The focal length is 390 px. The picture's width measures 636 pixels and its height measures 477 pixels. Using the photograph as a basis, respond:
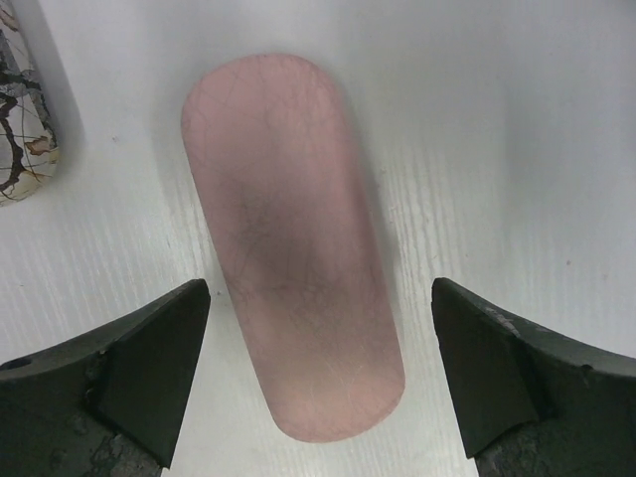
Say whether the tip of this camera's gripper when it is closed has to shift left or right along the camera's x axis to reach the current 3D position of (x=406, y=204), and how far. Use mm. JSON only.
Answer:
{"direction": "right", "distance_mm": 40}

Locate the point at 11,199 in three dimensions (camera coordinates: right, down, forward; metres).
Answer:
(-0.118, -0.015, 0.145)

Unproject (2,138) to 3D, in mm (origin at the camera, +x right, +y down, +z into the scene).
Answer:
(-113, -35, 135)

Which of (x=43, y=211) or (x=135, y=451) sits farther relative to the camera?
(x=43, y=211)

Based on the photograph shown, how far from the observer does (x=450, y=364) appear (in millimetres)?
127

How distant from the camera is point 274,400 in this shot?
0.17 m

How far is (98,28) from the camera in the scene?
0.16m

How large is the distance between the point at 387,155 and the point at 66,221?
0.14m

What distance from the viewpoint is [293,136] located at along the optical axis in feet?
0.45

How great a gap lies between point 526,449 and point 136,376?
0.09 m

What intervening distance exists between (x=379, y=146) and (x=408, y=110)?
20 millimetres

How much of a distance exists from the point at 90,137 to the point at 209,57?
0.06 meters

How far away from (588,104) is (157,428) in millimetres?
206

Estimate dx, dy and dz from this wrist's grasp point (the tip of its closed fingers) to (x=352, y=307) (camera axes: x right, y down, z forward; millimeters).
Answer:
(13, 8, 3)

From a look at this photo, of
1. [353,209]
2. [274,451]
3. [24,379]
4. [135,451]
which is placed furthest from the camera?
[274,451]

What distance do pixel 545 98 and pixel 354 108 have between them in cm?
8.4

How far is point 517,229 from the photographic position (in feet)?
0.59

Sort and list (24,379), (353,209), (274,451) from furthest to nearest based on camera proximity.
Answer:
(274,451), (353,209), (24,379)

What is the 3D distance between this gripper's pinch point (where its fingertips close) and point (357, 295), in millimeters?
16

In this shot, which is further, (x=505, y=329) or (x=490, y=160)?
(x=490, y=160)

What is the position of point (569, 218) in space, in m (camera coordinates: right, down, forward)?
(0.115, -0.009, 0.179)

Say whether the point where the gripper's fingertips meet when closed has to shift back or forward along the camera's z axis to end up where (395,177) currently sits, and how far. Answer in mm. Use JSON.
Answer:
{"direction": "forward", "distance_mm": 23}

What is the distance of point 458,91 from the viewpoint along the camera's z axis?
0.544 ft

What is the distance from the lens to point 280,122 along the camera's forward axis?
13.6cm

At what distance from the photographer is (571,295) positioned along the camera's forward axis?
187mm

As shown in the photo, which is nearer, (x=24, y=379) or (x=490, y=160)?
(x=24, y=379)

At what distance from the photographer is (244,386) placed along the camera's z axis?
18.9 centimetres
